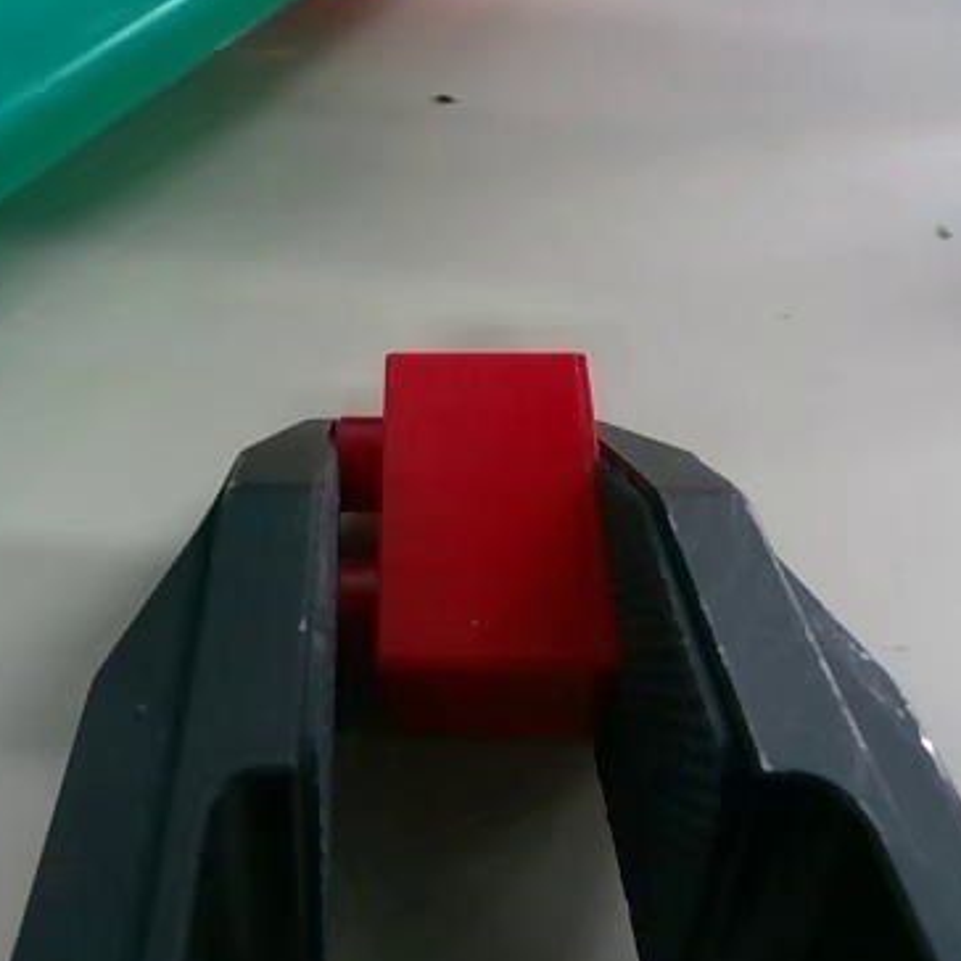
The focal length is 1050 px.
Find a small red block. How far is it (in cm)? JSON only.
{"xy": [489, 539], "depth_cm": 8.1}
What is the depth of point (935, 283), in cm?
13.3
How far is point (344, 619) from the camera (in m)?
0.082
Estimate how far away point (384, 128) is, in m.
0.149
